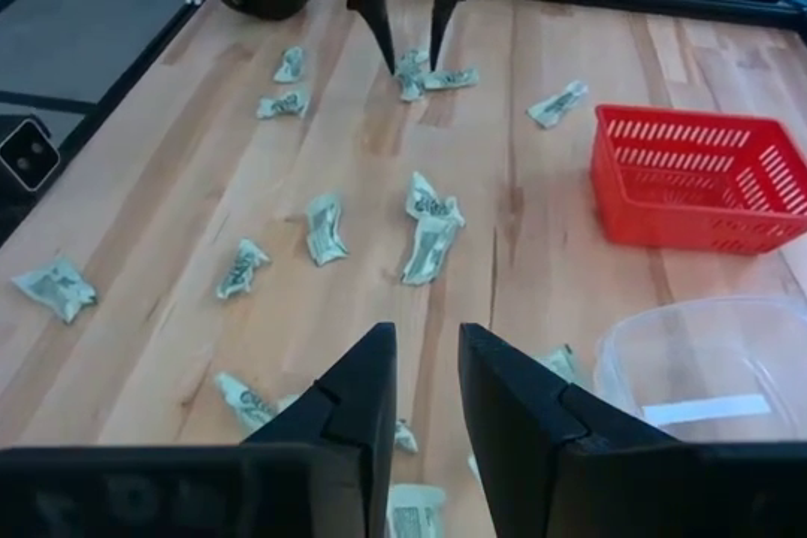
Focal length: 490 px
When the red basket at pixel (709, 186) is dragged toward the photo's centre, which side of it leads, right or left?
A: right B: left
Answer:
B
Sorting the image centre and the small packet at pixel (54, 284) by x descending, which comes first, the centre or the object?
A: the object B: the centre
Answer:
B
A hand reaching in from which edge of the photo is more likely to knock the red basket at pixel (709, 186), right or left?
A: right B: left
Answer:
A
